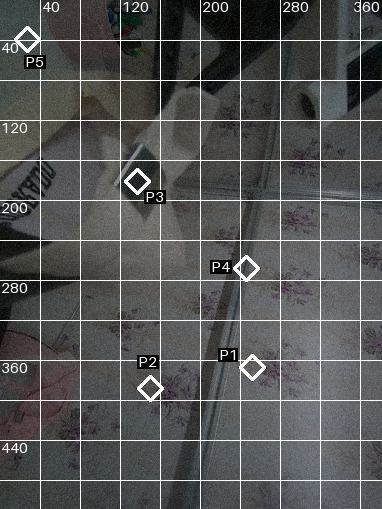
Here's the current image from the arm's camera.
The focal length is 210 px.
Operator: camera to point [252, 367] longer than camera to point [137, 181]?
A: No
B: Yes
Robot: B
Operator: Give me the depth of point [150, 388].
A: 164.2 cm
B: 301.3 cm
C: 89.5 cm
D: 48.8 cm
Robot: D
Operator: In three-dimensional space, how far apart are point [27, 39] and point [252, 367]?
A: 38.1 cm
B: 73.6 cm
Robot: B
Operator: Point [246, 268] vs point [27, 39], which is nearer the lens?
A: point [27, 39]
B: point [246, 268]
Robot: A
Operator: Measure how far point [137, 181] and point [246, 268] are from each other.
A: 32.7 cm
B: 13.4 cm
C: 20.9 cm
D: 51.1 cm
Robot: D
